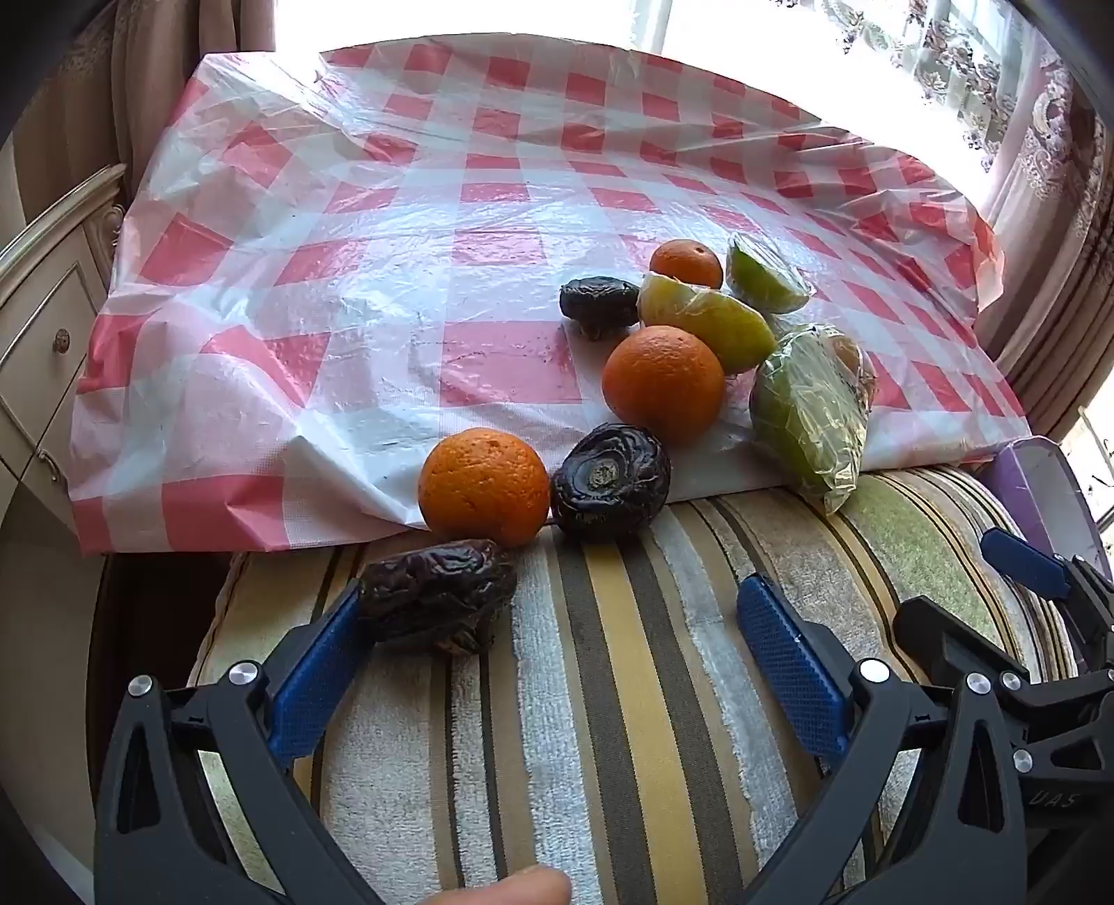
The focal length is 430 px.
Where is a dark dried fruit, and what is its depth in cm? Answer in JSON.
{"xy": [609, 488], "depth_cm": 12.5}
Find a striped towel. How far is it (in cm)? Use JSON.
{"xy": [620, 746], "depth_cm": 7.7}
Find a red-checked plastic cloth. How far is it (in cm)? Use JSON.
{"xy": [349, 240], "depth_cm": 23.7}
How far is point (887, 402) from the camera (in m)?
0.208
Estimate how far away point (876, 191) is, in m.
0.410
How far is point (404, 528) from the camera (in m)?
0.130
